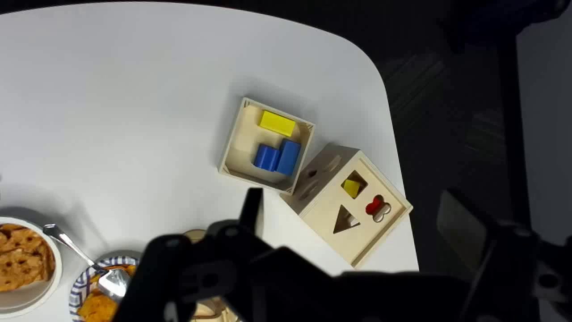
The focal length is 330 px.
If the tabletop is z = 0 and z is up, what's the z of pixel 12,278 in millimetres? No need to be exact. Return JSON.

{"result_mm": 40}

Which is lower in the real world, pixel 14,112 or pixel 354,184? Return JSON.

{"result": "pixel 14,112"}

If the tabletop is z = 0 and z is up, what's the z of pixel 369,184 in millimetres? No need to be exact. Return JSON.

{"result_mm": 93}

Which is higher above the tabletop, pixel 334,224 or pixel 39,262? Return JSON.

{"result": "pixel 334,224"}

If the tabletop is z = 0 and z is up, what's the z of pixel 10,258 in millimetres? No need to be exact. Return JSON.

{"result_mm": 42}

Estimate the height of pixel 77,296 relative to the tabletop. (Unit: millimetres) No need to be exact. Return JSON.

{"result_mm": 50}

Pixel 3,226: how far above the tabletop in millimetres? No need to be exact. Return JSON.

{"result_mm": 29}

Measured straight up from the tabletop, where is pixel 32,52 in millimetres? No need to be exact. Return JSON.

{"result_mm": 0}

